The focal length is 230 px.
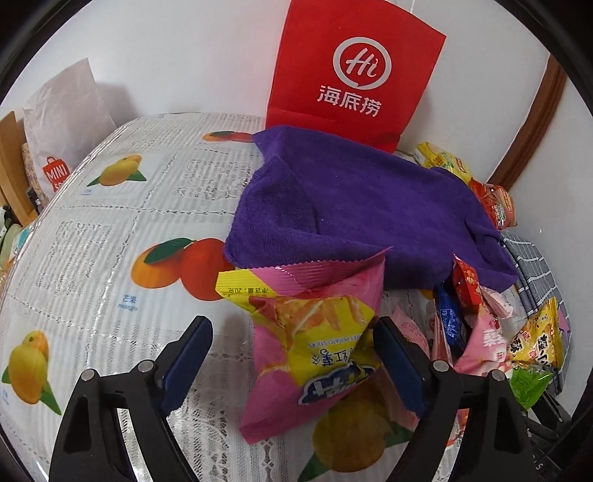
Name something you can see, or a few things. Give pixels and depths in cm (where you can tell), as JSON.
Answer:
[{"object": "fruit-print tablecloth", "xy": [93, 260]}, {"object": "pink-and-yellow potato-stick bag", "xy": [315, 334], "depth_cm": 8.3}]

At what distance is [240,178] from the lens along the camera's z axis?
23.1 cm

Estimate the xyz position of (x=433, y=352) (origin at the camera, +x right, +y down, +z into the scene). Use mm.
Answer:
(93, 63, 120)

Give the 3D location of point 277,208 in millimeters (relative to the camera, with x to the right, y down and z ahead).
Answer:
(-11, -34, 155)

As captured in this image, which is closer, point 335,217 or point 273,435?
point 273,435

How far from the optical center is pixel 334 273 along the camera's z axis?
116mm

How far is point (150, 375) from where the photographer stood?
6.2 cm

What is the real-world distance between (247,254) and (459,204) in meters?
0.357

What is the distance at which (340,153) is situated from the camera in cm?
28.4

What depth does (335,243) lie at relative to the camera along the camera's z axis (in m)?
0.149

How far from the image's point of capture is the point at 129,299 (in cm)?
12.8

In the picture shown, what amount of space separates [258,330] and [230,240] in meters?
0.084

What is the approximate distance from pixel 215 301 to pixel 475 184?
0.515m

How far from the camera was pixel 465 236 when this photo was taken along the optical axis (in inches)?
10.55

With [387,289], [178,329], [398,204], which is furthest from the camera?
[398,204]

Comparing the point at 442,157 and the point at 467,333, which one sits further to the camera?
the point at 442,157

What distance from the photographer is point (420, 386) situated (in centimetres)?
6.0

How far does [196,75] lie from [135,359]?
44.5 centimetres
